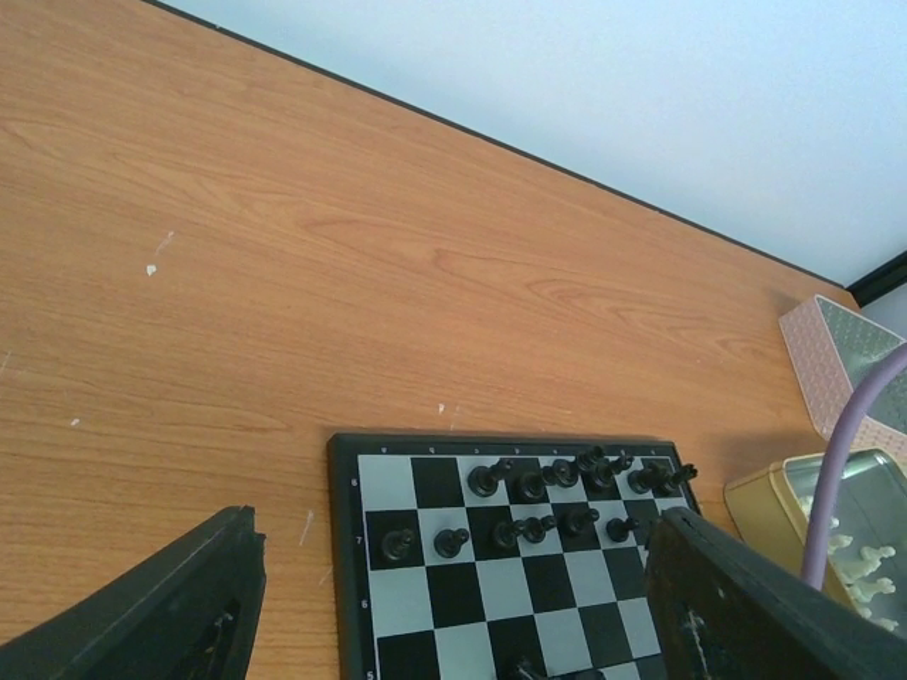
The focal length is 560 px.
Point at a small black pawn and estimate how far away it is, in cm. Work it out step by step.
Pixel: (483, 478)
Edges: (472, 491), (505, 459)
Size in pixels = √((505 − 472)² + (491 − 459)²) = 46 px
Actual size ≈ 3.0 cm
Depth = focal length × actual size ÷ size in pixels = 560 × 3.0 ÷ 46 = 36.5 cm
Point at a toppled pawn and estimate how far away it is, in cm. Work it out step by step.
Pixel: (577, 520)
Edges: (564, 529), (596, 512)
Size in pixels = √((596 − 564)² + (529 − 512)²) = 36 px
Actual size ≈ 2.3 cm
Depth = focal length × actual size ÷ size in pixels = 560 × 2.3 ÷ 36 = 35.8 cm
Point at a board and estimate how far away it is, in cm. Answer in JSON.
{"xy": [556, 602], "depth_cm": 32.4}
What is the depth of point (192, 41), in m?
0.475
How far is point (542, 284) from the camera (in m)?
0.508
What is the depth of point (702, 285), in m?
0.640
